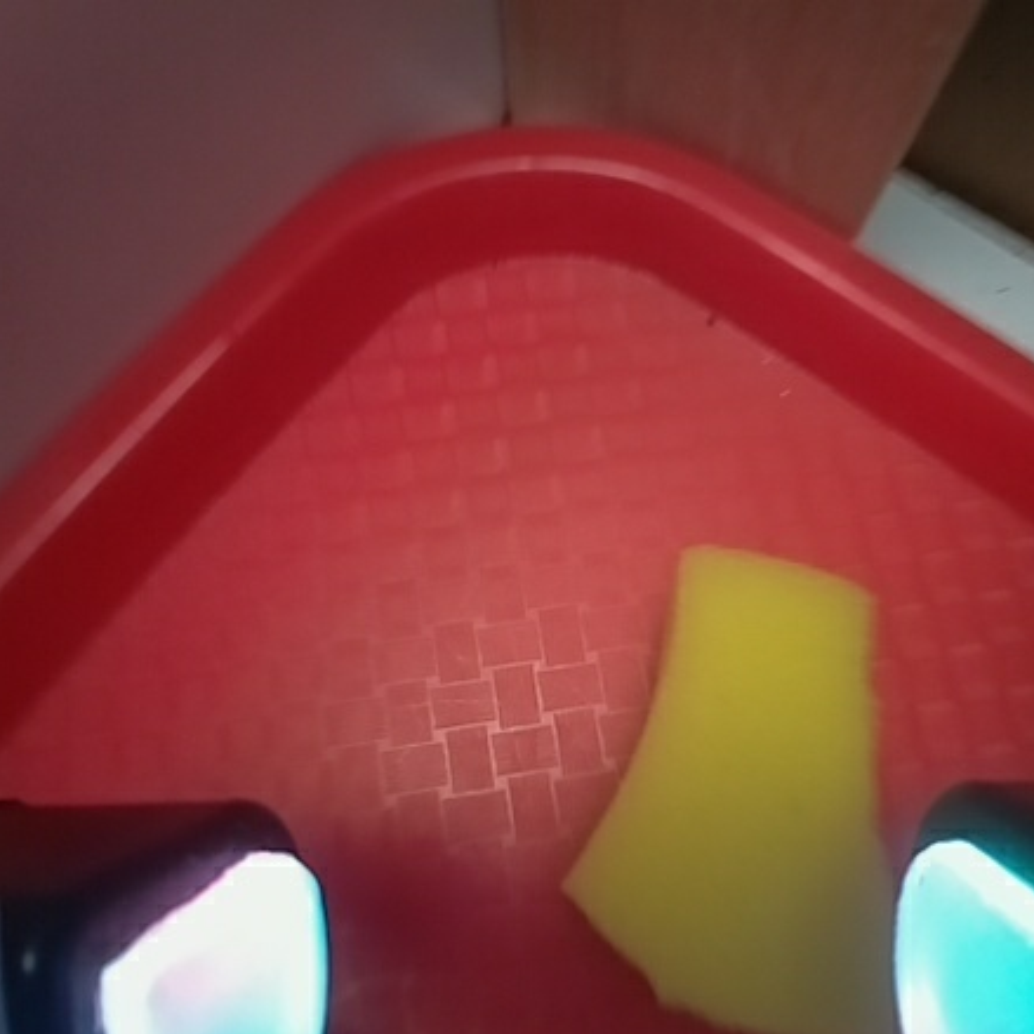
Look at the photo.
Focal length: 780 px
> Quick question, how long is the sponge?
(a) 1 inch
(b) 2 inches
(b) 2 inches
